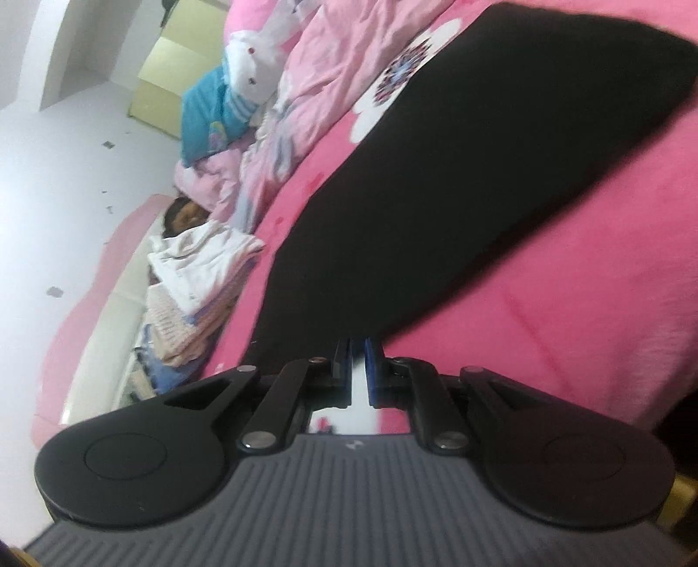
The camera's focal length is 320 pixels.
Compared with the surface at (217, 69), is the surface at (113, 299) closer to the camera? Yes or no?
no
Let me know how far beyond the surface at (410, 44) the surface at (122, 249) sits along the viewing direction. Report lengths in millimetres. A rough figure will do.
856 millimetres
What's the distance from my viewpoint to the surface at (111, 129) (millimetres)? A rough figure will do.
1751 millimetres
Estimate the camera's range to the surface at (479, 342). Report lengths in millimetres. A rough figure will do.
135 millimetres
